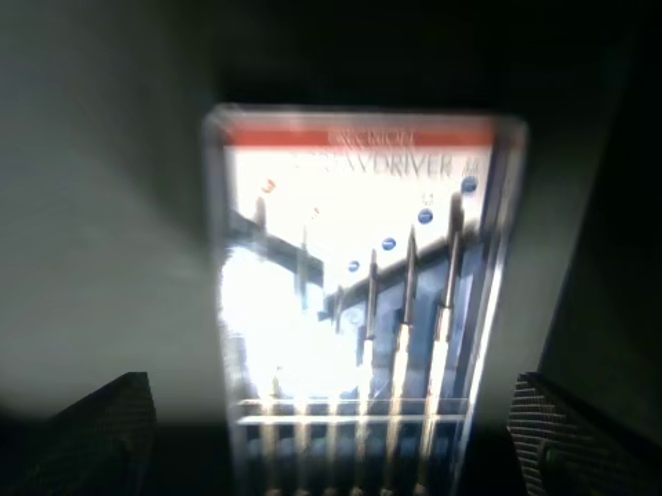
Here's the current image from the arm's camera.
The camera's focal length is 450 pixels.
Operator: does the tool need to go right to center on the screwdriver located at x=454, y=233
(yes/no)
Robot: yes
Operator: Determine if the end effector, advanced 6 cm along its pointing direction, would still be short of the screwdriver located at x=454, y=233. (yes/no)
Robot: no
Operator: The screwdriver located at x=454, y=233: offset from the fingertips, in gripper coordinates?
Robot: 3.4 cm right, then 2.3 cm up, then 4.1 cm forward
